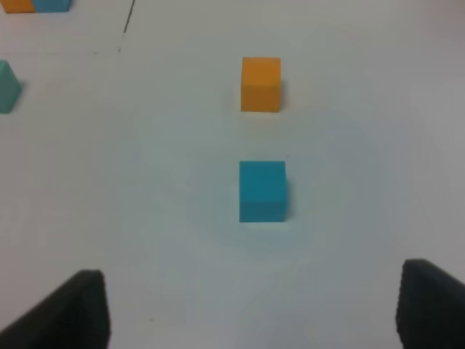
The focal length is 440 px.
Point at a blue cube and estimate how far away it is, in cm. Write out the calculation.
Position in the image: (263, 190)
Edges: (263, 161), (263, 222)
Size in the image = 222 - 161 = 61 px
Actual size ≈ 5.3 cm
Depth = focal length · actual size / size in the image = 440 · 5.3 / 61 = 38.2 cm
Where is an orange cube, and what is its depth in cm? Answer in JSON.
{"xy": [261, 83], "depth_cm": 44.2}
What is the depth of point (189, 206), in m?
0.401
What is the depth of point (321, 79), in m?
0.500
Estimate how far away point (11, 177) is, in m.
0.418
